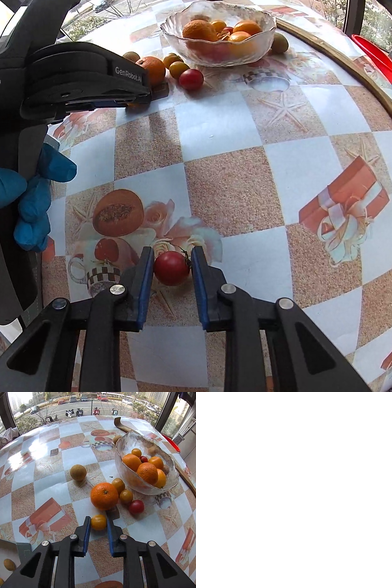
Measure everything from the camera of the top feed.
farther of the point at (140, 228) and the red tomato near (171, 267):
point at (140, 228)
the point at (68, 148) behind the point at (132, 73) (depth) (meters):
0.109
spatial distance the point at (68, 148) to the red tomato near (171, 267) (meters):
0.193
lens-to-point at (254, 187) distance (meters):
0.139
